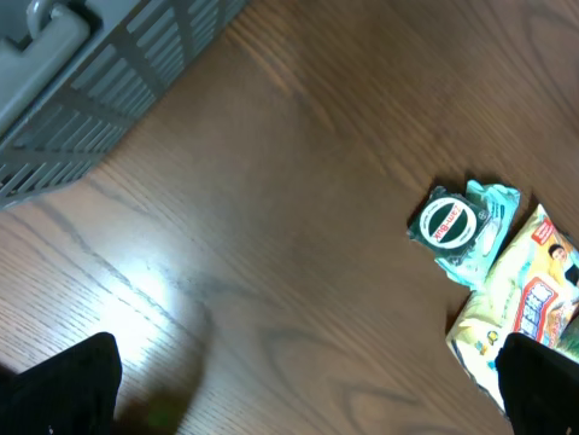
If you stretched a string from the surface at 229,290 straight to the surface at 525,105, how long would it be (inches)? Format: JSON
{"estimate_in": 15.5}
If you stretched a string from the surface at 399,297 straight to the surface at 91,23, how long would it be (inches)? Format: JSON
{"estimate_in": 15.6}
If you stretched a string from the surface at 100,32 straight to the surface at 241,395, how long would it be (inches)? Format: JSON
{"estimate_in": 15.4}
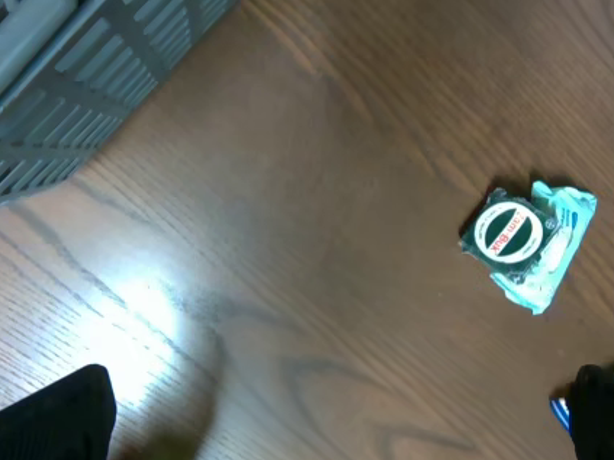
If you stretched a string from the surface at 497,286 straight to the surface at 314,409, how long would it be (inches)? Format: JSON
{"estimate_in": 8.2}
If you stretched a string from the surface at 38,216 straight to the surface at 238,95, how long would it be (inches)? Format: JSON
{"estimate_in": 7.3}
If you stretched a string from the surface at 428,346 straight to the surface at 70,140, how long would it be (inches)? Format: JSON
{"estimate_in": 13.3}
